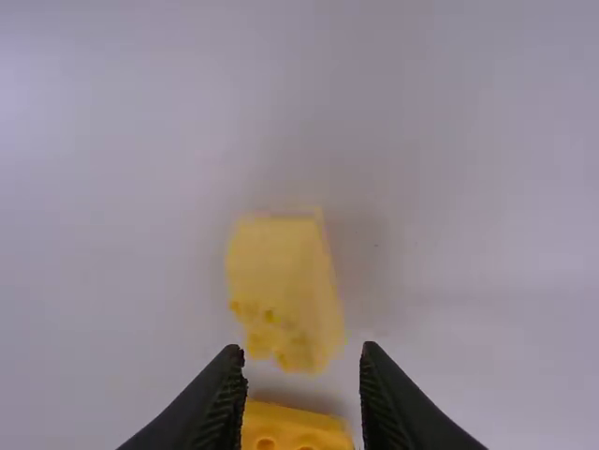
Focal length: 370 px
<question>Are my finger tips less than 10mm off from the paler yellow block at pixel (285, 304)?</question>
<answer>no</answer>
